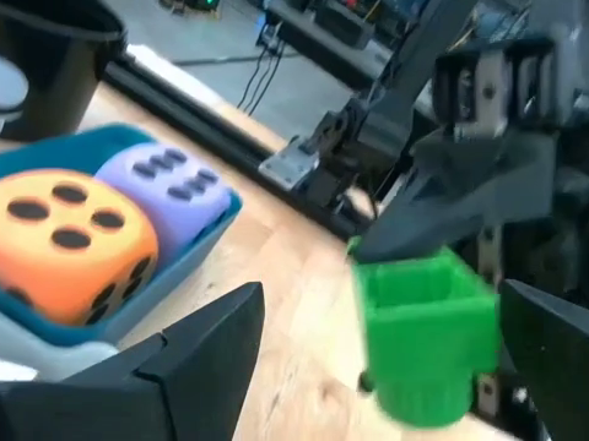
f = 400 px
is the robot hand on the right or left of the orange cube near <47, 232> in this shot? right
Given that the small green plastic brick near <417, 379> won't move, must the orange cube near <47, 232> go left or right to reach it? right
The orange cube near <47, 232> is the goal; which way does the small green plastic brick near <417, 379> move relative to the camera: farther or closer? farther
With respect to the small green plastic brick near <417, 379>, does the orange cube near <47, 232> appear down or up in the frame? up
